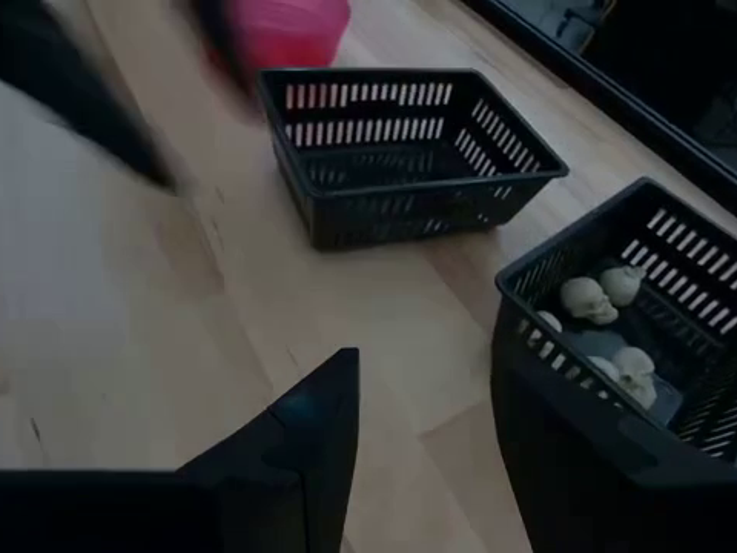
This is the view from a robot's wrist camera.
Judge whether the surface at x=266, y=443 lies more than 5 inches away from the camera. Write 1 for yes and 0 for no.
0
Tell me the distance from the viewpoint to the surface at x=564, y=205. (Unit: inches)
Estimated at 13.8 inches.
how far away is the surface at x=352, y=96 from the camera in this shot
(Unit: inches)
12.2 inches or so.
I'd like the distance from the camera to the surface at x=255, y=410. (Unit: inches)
8.2 inches from the camera.
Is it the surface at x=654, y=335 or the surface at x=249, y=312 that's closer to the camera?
The surface at x=249, y=312, I think.
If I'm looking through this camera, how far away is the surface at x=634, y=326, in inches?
Roughly 11.0 inches from the viewpoint.
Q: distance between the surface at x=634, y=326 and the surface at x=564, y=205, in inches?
It comes to 4.2 inches.
